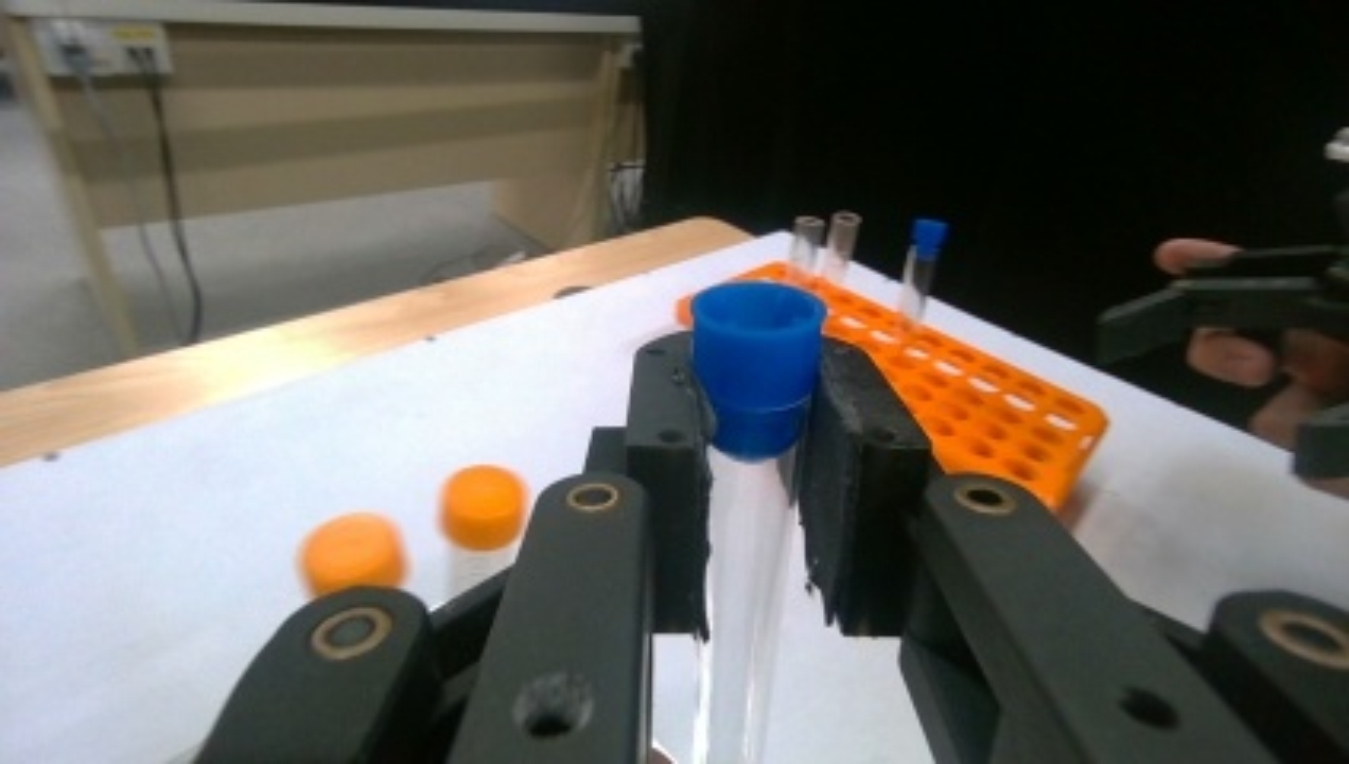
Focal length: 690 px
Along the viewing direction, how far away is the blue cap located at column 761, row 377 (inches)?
3.7 in.
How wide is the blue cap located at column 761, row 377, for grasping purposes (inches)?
0.7 in.
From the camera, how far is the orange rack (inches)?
14.6 in.
